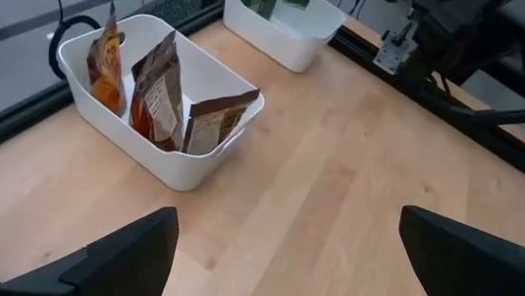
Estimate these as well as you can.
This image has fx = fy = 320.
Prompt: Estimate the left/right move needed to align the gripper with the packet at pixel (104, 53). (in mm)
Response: Left by 163 mm.

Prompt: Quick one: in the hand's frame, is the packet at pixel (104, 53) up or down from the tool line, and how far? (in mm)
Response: Up by 57 mm.

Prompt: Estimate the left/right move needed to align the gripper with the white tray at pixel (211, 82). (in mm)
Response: Left by 69 mm.

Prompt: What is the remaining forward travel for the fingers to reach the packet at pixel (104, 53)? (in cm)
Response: 23.9 cm.

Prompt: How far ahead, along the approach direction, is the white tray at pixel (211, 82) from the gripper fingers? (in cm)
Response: 32.6 cm.

